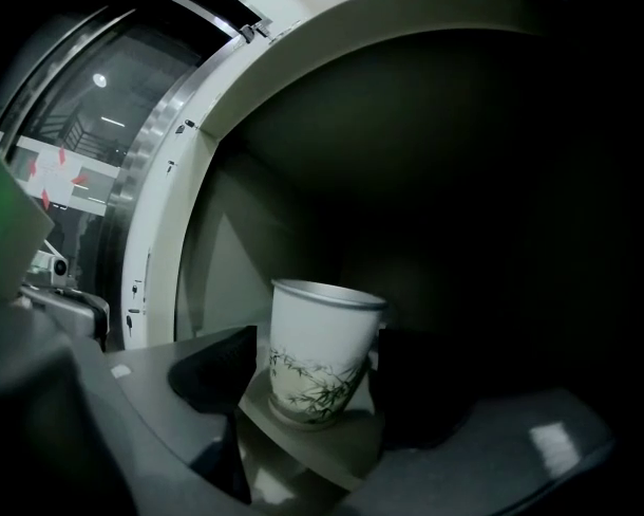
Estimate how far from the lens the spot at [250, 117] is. 101 millimetres
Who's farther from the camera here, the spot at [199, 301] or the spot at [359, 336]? The spot at [199, 301]
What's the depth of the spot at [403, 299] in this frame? 259 millimetres
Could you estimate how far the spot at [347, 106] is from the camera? 84 millimetres
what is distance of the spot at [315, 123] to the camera 104 millimetres
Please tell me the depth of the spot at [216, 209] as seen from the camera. 154 millimetres
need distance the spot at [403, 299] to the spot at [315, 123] 281 millimetres
